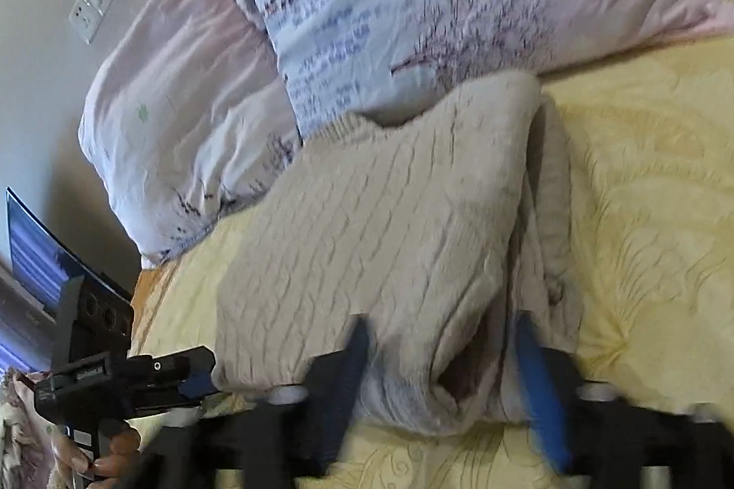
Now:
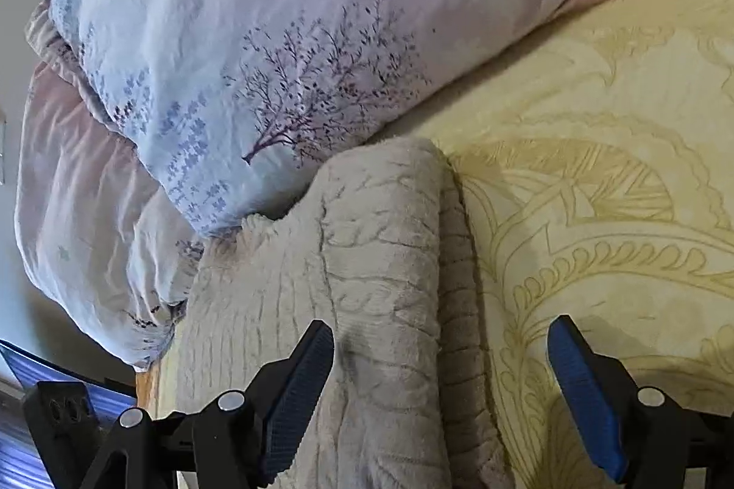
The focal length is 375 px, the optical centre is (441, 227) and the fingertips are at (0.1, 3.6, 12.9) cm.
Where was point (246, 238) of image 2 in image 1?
[351, 138]
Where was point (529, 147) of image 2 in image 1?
[616, 109]
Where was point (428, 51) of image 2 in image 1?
[561, 36]
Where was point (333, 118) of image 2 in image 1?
[478, 60]
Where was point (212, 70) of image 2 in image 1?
out of view
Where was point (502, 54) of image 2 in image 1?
[606, 58]
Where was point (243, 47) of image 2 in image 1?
out of view
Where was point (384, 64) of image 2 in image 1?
[530, 33]
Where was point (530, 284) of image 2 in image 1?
[610, 177]
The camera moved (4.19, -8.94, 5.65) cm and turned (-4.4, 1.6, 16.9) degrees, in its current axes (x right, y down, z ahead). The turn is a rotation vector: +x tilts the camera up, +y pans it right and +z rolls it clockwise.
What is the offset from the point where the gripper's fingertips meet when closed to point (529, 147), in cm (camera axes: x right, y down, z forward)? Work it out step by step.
Same point in image 1: (616, 109)
Lens distortion: too large to triangulate
Estimated depth ≈ 16.2 cm
Right of the camera ≈ 4.0 cm
Down from the camera ≈ -3.6 cm
From the fingertips = (right, down, depth) - fingertips = (4.0, -3.6, 16.2) - (0.1, 3.6, 12.9) = (3.9, -7.2, 3.3) cm
Would closing now pinch that exact spot? no
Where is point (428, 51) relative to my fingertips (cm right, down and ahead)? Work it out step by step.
Same point in image 1: (561, 36)
Lens distortion: too large to triangulate
Estimated depth ≈ 17.9 cm
Right of the camera ≈ -0.7 cm
Down from the camera ≈ -9.1 cm
From the fingertips = (right, down, depth) - fingertips = (-0.7, -9.1, 17.9) - (0.1, 3.6, 12.9) = (-0.8, -12.7, 5.0) cm
Would closing now pinch that exact spot? no
